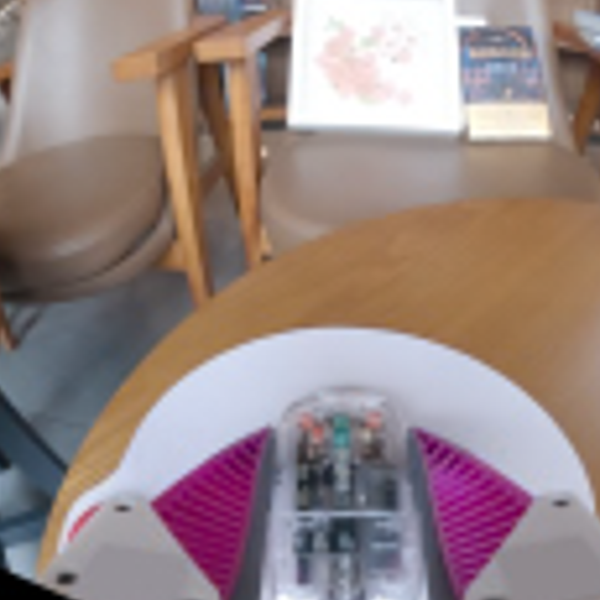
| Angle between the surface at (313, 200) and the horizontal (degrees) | 2 |
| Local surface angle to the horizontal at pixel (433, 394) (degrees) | 1 |
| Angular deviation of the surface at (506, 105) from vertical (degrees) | 40 |
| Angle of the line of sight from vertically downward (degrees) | 47 |
